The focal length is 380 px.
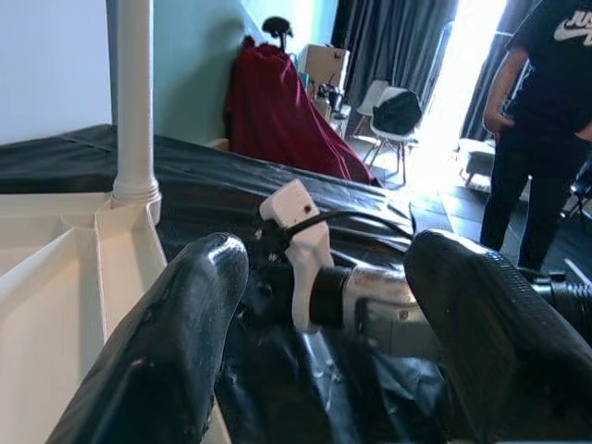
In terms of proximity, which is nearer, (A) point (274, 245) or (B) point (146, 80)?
(A) point (274, 245)

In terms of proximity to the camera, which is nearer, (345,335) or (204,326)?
(204,326)

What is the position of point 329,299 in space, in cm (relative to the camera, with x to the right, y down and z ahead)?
(2.5, 6.1, 30.3)

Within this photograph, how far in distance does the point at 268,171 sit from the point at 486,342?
725 millimetres

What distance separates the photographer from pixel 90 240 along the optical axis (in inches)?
13.95

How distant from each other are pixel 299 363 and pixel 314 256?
9.0cm

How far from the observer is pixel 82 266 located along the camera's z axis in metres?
0.33

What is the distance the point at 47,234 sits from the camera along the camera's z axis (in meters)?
0.37

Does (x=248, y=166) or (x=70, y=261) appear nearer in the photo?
(x=70, y=261)

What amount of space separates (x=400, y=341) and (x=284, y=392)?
96 millimetres

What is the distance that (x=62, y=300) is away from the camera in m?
0.29

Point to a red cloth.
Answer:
(277, 111)

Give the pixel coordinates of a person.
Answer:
[541, 121]

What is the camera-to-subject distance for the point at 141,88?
0.42 meters

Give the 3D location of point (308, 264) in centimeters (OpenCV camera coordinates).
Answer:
(0.8, 3.2, 29.8)

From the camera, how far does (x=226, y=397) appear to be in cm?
27.1

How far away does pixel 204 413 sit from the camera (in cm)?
6.9

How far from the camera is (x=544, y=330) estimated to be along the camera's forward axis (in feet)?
0.20

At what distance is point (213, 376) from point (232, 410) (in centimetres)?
21.5
